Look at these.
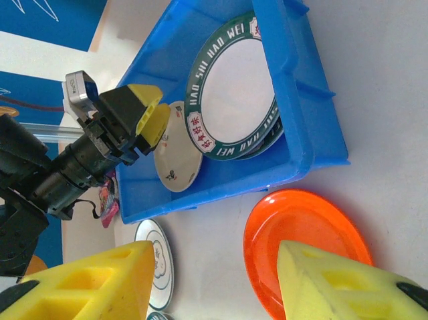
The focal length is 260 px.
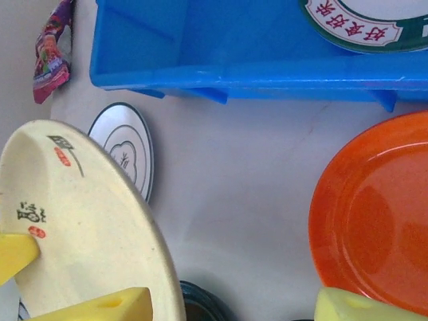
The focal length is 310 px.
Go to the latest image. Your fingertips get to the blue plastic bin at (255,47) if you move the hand 20 mm to the right, 61 mm up and 245 mm forward.
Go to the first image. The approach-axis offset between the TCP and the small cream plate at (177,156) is 345 mm.
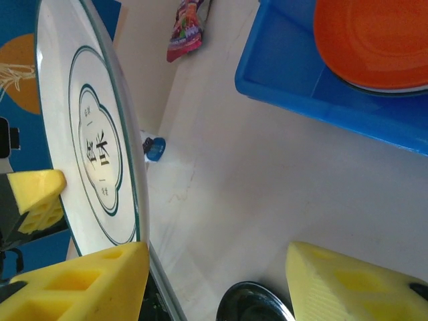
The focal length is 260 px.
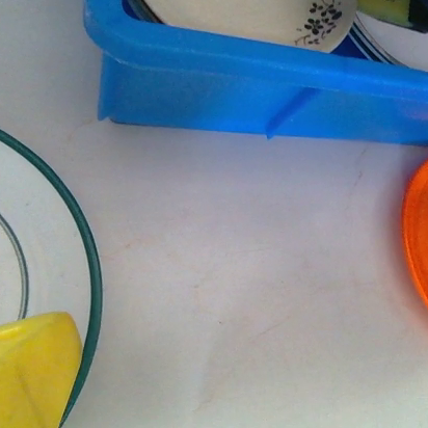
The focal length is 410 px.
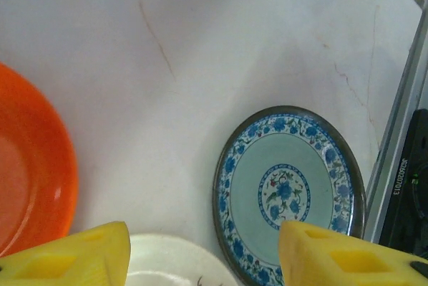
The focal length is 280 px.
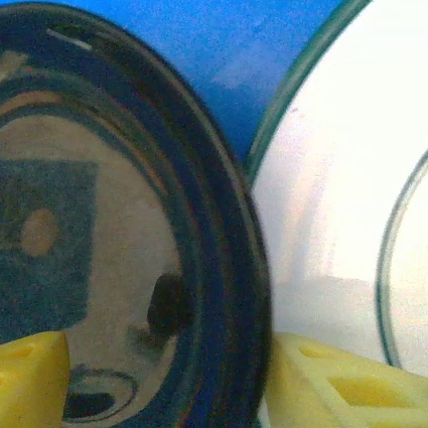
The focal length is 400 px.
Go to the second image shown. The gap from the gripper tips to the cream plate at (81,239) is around 116 mm.
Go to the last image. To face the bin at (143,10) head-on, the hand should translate 8 mm to the left and 73 mm up.
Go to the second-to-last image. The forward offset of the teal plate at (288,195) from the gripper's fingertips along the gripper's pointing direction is 116 mm.
